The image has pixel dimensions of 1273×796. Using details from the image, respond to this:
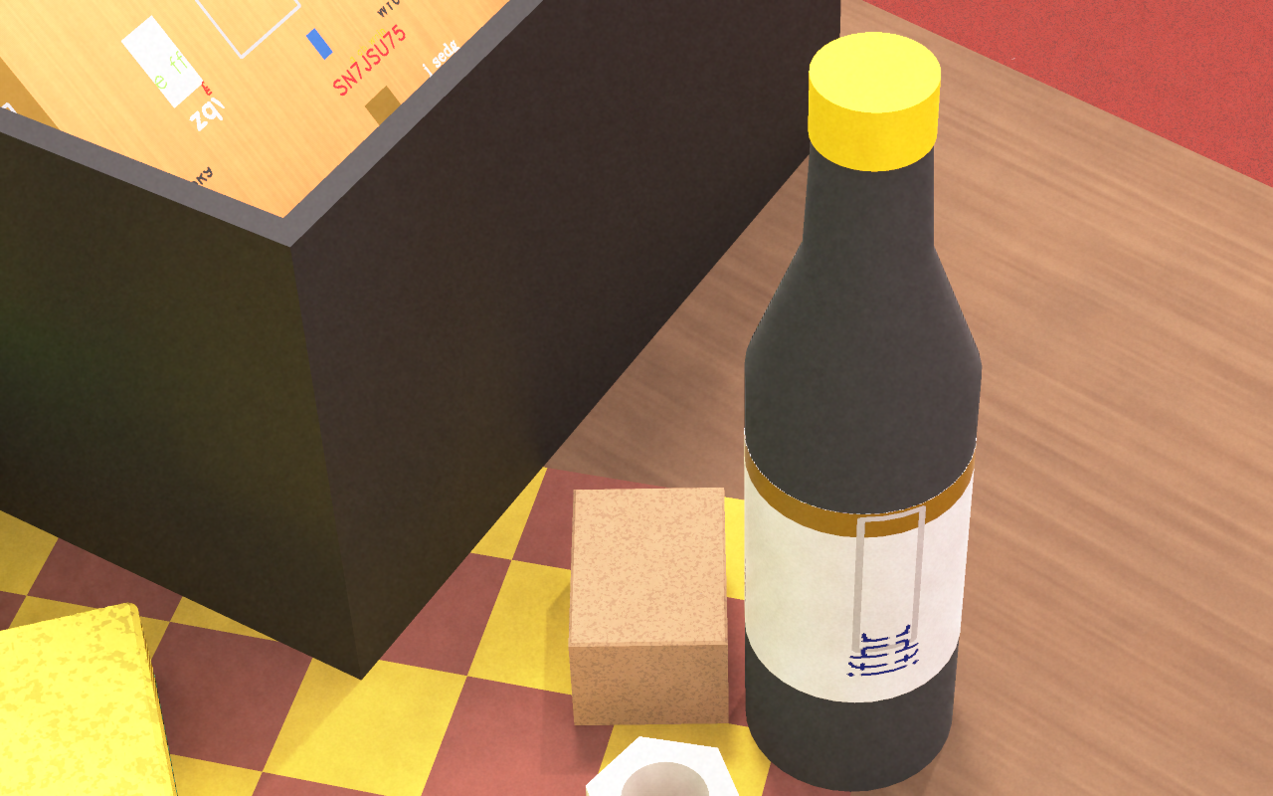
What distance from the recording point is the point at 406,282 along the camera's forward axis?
0.71 meters

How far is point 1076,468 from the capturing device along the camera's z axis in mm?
825

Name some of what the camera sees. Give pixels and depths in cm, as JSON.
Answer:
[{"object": "bottle", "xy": [859, 443], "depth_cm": 64.1}]

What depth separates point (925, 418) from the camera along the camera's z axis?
2.104ft

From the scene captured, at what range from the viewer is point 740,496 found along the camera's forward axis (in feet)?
2.69

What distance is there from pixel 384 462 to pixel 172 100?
0.14 metres

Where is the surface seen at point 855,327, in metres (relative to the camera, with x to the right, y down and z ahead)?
(0.053, -0.017, 0.628)

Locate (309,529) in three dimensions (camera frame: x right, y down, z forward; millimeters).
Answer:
(-92, 37, 734)

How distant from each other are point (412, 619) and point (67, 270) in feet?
0.50

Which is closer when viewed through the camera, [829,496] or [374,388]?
[829,496]

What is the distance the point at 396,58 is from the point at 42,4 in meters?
0.13

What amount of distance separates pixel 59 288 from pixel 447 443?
12.1 centimetres

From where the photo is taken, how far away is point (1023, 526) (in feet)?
2.65

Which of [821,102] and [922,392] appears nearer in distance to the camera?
[821,102]

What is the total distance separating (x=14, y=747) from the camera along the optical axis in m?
0.71

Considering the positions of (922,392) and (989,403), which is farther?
(989,403)

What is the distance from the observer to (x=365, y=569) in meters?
0.75

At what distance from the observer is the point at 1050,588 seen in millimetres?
790
